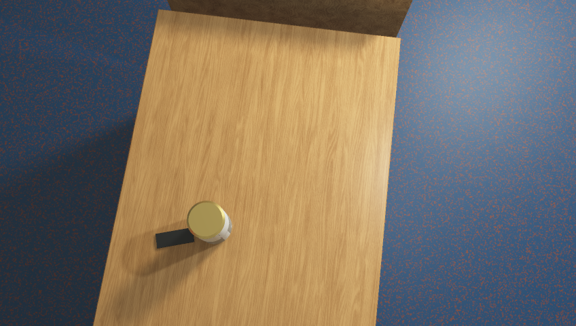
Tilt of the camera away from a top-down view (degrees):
13
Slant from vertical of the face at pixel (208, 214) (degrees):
90
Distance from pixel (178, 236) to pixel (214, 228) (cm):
15
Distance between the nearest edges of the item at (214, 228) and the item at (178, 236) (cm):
1
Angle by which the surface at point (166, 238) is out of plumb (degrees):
90
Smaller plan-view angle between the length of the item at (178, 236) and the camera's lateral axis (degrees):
10
